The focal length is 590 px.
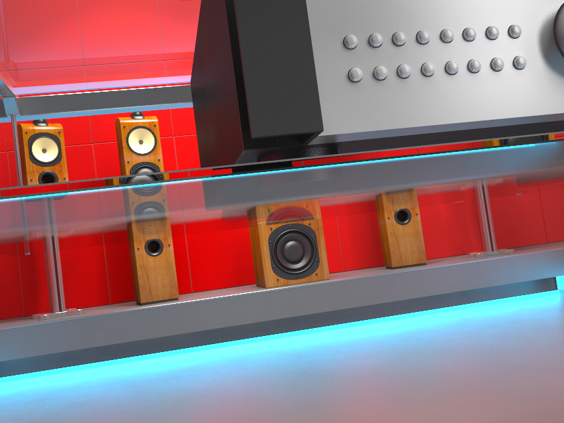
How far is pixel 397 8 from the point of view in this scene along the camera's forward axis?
335 millimetres

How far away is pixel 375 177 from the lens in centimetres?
37

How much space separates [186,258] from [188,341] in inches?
29.0

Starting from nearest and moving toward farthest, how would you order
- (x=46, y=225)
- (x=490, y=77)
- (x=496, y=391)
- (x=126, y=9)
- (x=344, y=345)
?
(x=490, y=77), (x=46, y=225), (x=126, y=9), (x=496, y=391), (x=344, y=345)

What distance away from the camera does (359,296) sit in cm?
309

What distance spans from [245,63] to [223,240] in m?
3.50

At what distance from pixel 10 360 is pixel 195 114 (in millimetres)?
2743

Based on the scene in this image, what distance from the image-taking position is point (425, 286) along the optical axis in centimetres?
317

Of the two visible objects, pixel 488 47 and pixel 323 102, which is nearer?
pixel 323 102

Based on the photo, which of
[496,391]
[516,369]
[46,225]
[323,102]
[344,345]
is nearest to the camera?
[323,102]

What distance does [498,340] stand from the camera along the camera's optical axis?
7.36 ft

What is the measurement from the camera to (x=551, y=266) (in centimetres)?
332

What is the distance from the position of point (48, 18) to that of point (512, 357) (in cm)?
181

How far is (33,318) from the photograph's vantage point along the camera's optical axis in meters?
3.15

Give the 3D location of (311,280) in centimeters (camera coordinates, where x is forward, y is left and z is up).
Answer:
(323, -16, -37)

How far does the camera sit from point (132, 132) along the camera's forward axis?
125 inches

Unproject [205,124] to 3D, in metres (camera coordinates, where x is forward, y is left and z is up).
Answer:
(0.55, 0.07, 0.08)

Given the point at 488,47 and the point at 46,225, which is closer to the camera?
the point at 488,47

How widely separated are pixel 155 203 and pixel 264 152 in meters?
0.07

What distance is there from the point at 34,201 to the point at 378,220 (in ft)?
11.4

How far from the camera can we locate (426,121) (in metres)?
0.33

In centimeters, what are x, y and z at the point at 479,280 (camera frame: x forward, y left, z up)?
(323, -107, -38)

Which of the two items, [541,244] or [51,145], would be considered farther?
[541,244]
